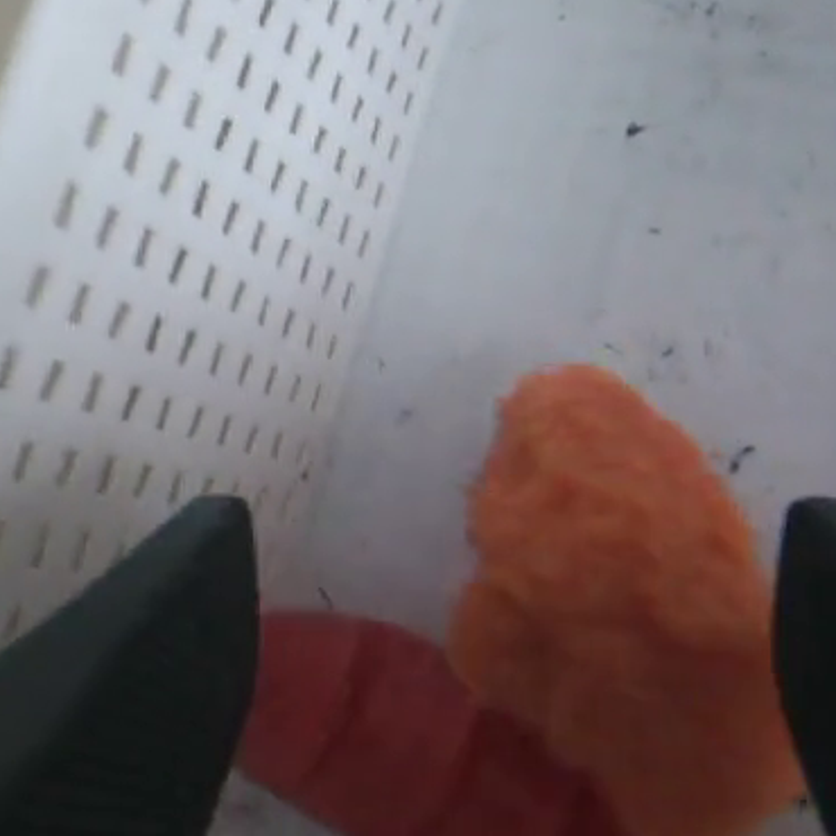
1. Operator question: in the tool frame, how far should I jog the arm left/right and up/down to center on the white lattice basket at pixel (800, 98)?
49 millimeters to the right, 34 millimeters up
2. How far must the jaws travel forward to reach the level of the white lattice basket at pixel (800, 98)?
88 millimeters
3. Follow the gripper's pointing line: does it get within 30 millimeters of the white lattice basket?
Nope
